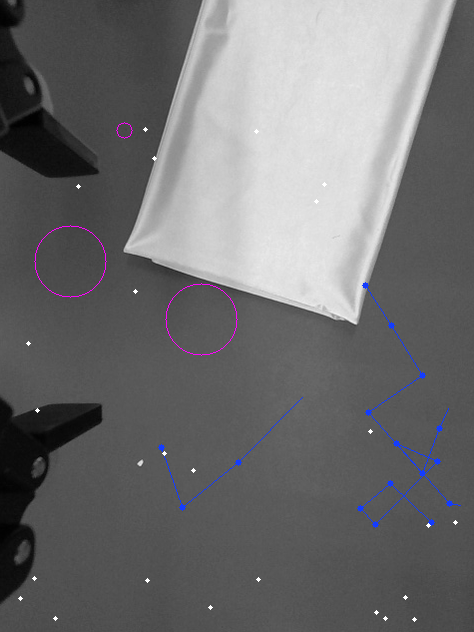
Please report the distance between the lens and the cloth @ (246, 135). ~0.559 m
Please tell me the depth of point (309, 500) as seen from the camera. ~0.552 m
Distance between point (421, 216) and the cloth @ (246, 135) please ~0.275 m
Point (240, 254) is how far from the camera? ~0.559 m
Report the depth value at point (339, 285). ~0.547 m
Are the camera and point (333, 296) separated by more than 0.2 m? yes
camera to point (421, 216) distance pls ~0.541 m
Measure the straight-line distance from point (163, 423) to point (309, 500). ~0.240 m
